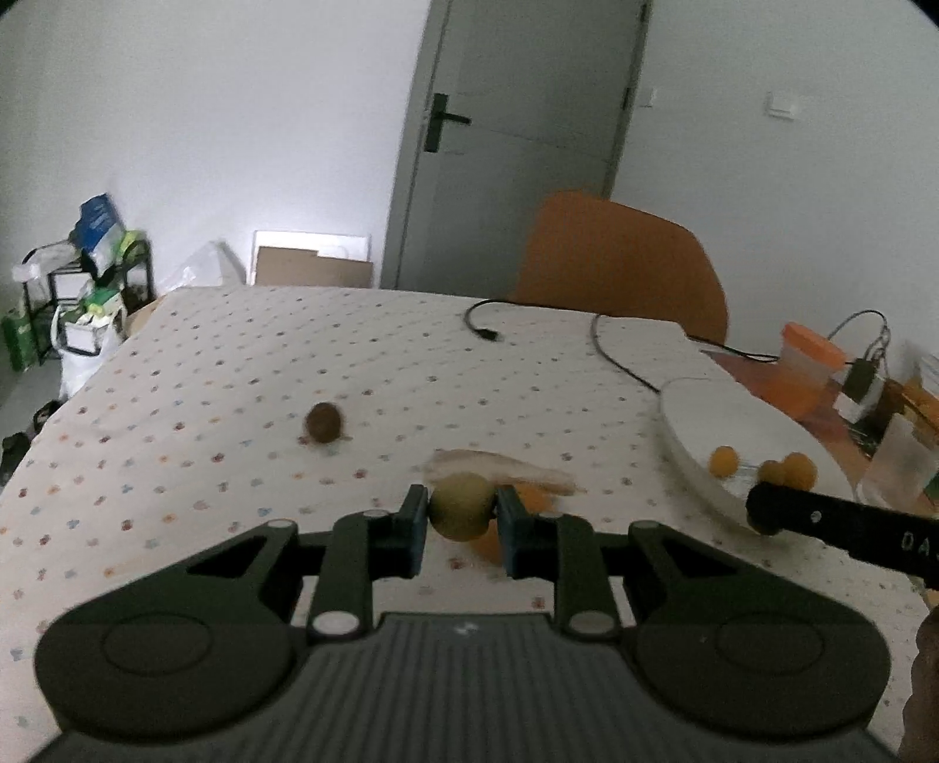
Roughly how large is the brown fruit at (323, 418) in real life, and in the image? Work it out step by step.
Actual size ≈ 2.6 cm
Endpoints: (323, 402), (323, 444)
Size in pixels = 444 - 402 = 42 px
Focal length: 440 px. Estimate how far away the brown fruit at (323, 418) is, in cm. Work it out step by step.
Depth = focal length · actual size / size in pixels = 440 · 2.6 / 42 = 27.2 cm
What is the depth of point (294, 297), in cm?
44.3
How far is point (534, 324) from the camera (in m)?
0.498
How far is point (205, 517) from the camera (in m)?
0.192
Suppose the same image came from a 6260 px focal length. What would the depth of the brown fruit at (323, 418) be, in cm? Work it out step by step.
Depth = focal length · actual size / size in pixels = 6260 · 2.6 / 42 = 387.5 cm
